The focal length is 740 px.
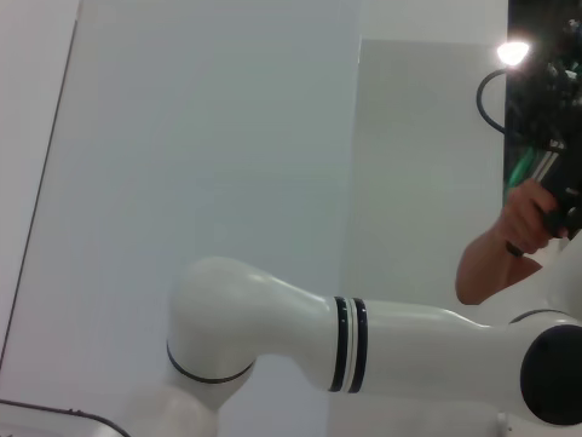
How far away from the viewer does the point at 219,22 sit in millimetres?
1015

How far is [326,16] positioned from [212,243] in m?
0.363

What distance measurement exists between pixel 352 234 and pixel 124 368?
43.35 inches

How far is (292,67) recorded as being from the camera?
100.4 cm

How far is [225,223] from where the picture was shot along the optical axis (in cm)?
94.0

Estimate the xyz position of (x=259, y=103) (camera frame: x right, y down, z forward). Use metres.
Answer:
(-0.042, -0.155, 0.986)

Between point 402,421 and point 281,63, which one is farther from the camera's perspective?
point 402,421

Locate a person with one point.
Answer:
(525, 219)

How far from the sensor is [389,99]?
2007 millimetres

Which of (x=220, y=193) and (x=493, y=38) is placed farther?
(x=493, y=38)

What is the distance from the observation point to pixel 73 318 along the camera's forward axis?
901 mm

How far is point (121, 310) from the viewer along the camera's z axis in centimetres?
90.6

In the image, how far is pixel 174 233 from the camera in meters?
0.934

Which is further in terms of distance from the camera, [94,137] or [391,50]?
[391,50]

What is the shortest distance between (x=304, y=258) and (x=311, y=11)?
355mm

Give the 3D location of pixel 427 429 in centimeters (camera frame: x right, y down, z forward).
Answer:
(33.0, 51.0, 181.1)

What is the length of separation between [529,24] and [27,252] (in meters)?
4.789

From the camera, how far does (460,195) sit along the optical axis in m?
1.937
